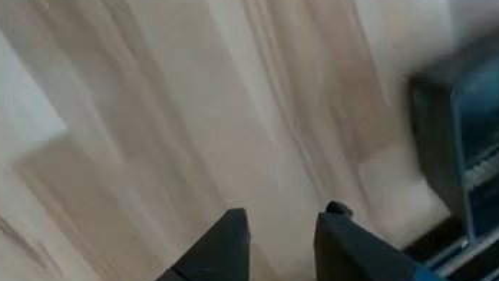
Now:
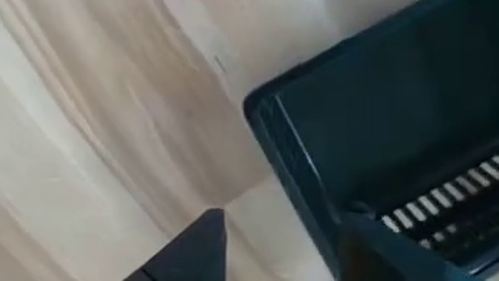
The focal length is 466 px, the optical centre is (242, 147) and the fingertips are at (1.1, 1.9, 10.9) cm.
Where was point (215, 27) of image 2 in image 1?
[382, 27]
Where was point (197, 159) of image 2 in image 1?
[348, 127]
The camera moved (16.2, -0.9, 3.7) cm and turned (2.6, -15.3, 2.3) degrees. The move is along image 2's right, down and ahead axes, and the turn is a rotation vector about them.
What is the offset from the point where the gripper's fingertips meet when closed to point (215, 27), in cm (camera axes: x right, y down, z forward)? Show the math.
Match in image 1: (382, 27)
Lens distortion: small
With the camera's turn undone = (382, 27) rotated by (-2.6, 15.3, -2.3) degrees = (525, 27)
Disparity in x = 525 - 215 = 310 px
Pixels from centre = 525 - 242 = 283 px
Depth = (focal length * move right - pixels from centre * move ahead) / disparity = (466 * 16.2 - 283 * 3.7) / 310 = (7549.2 - 1047.1) / 310 = 6502.1 / 310 = 21.0 cm
Right of the camera = (x - centre x) * depth / focal length = (215 - 242) * 21.0 / 466 = -1.2 cm
Down from the camera = (y - centre y) * depth / focal length = (27 - 147) * 21.0 / 466 = -5.4 cm
Offset = (right, down, depth) - fingertips = (-1.2, -5.4, 21.0) - (1.1, 1.9, 10.9) = (-2.3, -7.3, 10.1) cm
Between the fingers? no
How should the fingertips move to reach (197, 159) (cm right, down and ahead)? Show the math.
Match in image 1: (348, 127)
Lens distortion: small
With the camera's turn undone = (348, 127) rotated by (-2.6, 15.3, -2.3) degrees = (490, 140)
Disparity in x = 490 - 197 = 293 px
Pixels from centre = 490 - 242 = 248 px
Depth = (focal length * move right - pixels from centre * move ahead) / disparity = (466 * 16.2 - 248 * 3.7) / 293 = (7549.2 - 917.6) / 293 = 6631.6 / 293 = 22.6 cm
Right of the camera = (x - centre x) * depth / focal length = (197 - 242) * 22.6 / 466 = -2.2 cm
Down from the camera = (y - centre y) * depth / focal length = (159 - 147) * 22.6 / 466 = 0.6 cm
Offset = (right, down, depth) - fingertips = (-2.2, 0.6, 22.6) - (1.1, 1.9, 10.9) = (-3.3, -1.3, 11.7) cm
Between the fingers? no
